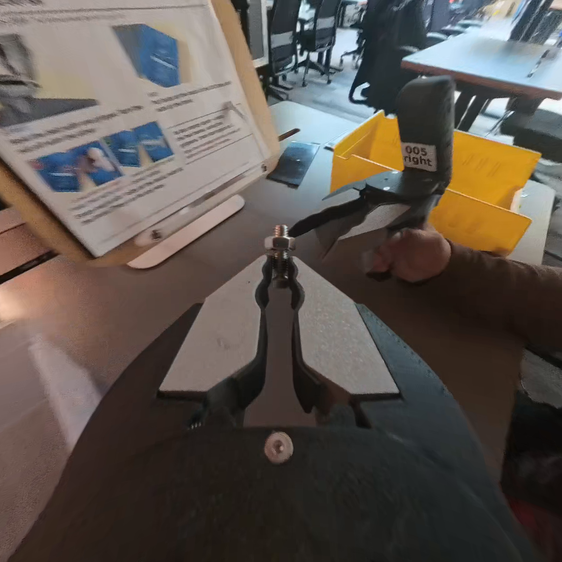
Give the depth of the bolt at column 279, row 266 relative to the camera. approx. 13.8 cm
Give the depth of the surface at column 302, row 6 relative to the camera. approx. 337.6 cm
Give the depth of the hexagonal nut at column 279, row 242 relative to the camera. approx. 13.5 cm
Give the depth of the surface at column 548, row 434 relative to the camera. approx. 36.2 cm
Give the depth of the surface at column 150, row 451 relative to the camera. approx. 4.9 cm
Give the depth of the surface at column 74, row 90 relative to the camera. approx. 21.7 cm
